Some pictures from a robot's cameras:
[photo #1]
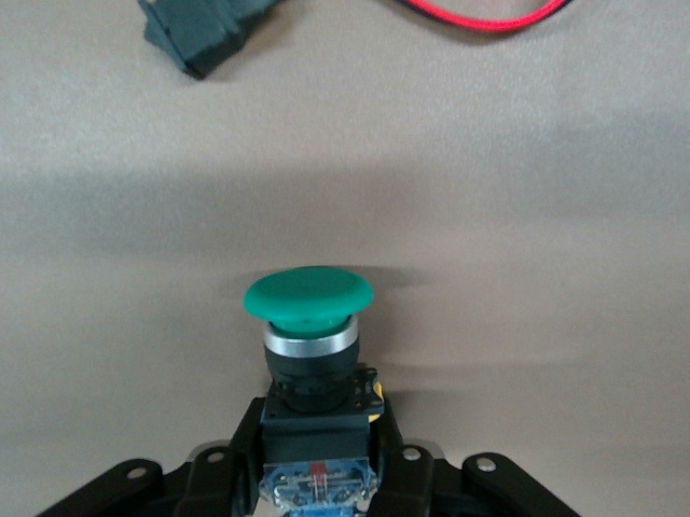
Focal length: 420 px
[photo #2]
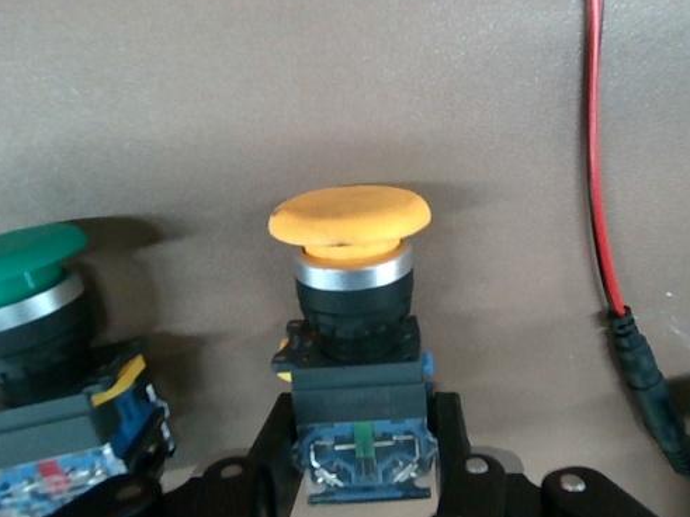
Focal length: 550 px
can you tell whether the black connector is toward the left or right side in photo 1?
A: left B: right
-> A: left
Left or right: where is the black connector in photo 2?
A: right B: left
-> A: right
